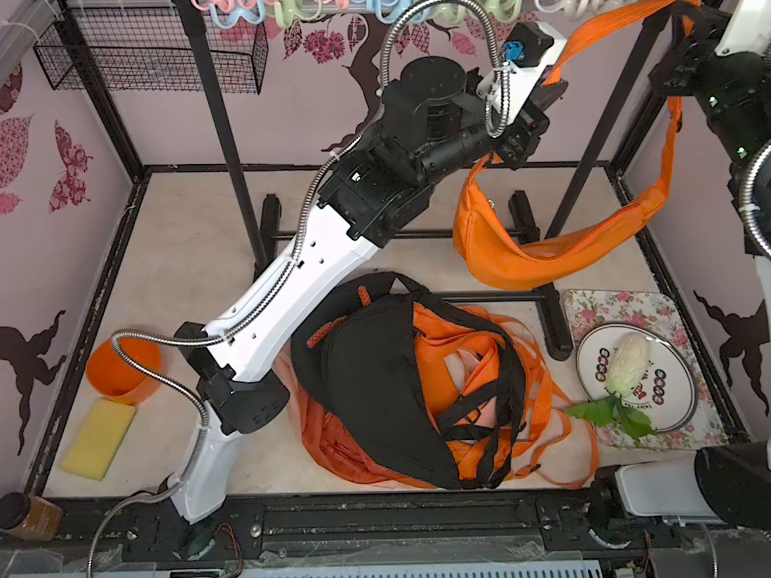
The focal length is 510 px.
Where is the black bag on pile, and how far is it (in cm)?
(425, 384), 86.5 cm
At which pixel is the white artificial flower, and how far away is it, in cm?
(628, 365), 86.6 cm
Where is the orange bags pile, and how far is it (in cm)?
(386, 387), 77.4 cm
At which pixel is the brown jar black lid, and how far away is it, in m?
(17, 515), 0.673 m
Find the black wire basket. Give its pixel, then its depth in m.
(130, 52), 1.235 m
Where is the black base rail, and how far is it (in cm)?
(527, 524), 75.9 cm
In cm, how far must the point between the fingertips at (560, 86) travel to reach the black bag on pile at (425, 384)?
53.7
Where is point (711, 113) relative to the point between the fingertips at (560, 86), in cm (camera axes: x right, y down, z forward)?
9.4, 5.1, -10.7
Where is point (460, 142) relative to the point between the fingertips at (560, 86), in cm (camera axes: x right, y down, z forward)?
-12.4, 7.2, -7.0
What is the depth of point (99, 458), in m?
0.810
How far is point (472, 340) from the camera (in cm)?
91.4
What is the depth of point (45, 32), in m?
0.862
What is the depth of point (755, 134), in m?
0.415
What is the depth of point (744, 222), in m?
0.402
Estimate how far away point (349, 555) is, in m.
0.731
